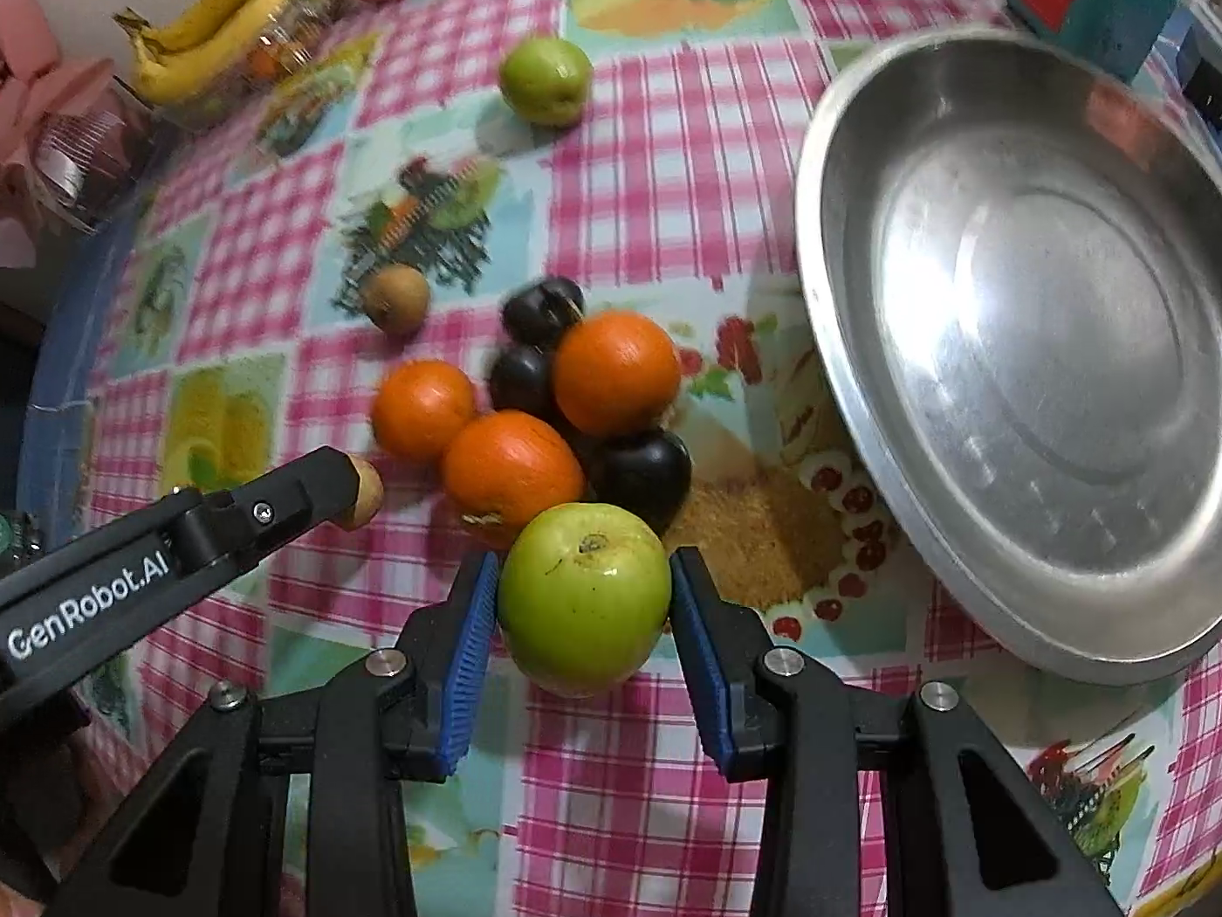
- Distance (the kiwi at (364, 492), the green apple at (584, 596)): 3.5 in.
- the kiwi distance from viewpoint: 6.1 in.
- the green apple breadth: 1.4 in.
